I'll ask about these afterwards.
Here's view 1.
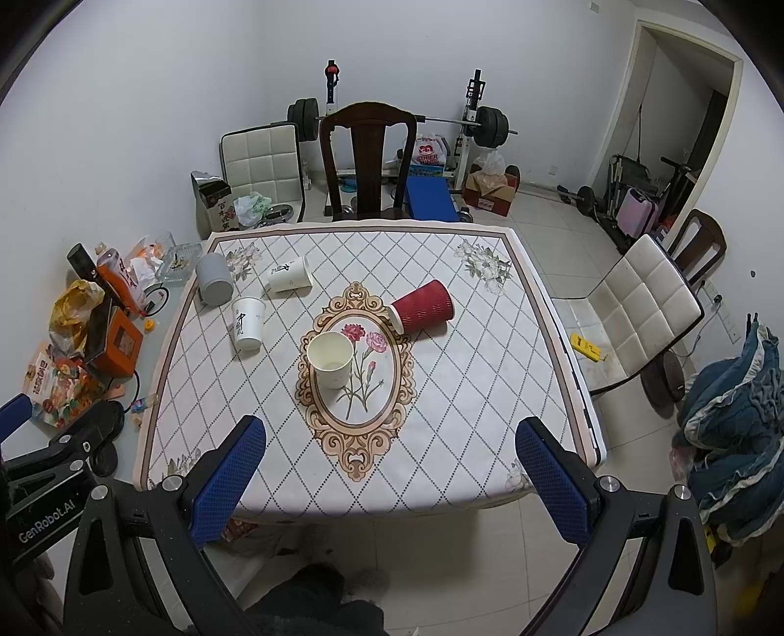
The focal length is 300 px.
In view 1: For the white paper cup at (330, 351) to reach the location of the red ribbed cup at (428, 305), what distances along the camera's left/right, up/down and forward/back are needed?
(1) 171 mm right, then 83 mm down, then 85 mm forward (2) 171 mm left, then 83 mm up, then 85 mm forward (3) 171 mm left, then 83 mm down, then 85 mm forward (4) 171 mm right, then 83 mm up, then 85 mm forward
(4) 171 mm right, then 83 mm up, then 85 mm forward
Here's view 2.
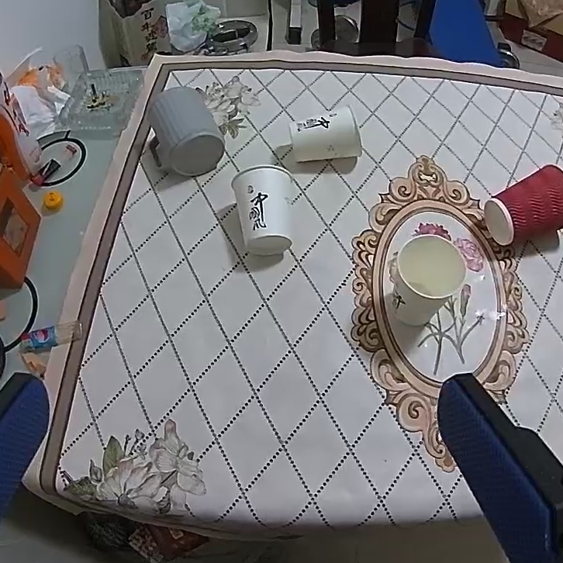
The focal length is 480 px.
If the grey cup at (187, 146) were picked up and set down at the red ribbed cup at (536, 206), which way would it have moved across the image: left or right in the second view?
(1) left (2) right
(2) right
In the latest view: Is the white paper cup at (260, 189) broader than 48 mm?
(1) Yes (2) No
(1) Yes
